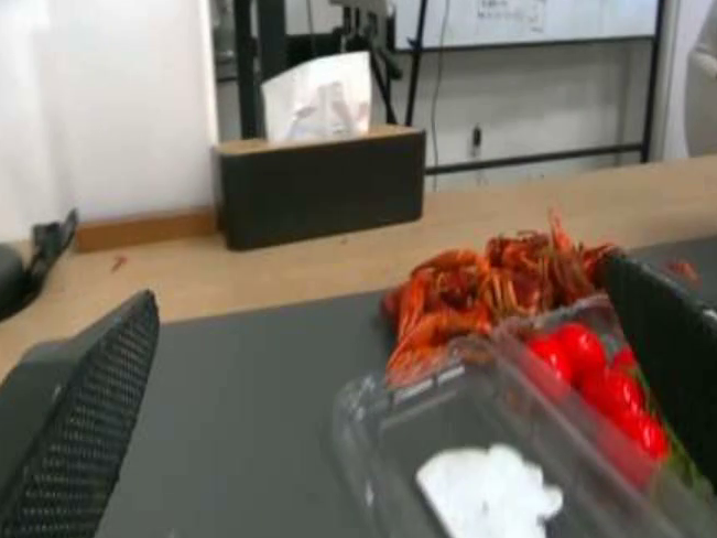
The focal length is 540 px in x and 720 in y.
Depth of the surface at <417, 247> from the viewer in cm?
55.7 centimeters

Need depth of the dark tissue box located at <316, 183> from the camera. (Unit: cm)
56.4 centimeters

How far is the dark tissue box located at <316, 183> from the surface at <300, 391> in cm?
25.3 centimeters

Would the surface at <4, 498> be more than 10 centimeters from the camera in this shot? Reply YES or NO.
NO

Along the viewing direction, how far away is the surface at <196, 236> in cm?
59.7 centimeters

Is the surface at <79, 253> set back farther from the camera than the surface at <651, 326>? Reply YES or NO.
YES

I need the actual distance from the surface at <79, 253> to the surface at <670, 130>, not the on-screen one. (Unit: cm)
319.7 centimeters

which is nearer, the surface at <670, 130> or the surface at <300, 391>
the surface at <300, 391>

